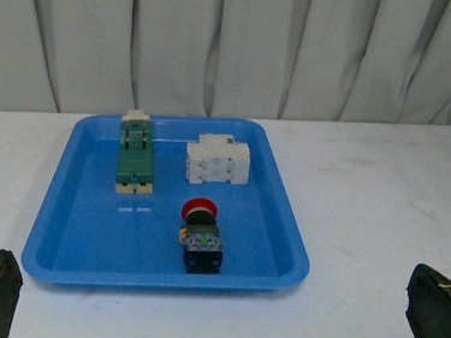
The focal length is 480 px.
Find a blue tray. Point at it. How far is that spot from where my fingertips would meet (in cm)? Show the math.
Where the fingertips would meet: pixel (205, 259), depth ≈ 10.2 cm
Blue tray: pixel (95, 236), depth ≈ 51.0 cm
Forward = object depth − fingertip depth = 51.0 − 10.2 = 40.8 cm
Right of the fingertips ≈ -8.0 cm
Down from the fingertips ≈ 6.1 cm
Total distance = √(forward² + right² + down²) = √(40.8² + (-8.0)² + 6.1²) = 42.0 cm
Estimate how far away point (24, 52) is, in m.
0.695
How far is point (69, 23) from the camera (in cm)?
66.7
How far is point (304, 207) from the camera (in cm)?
56.1
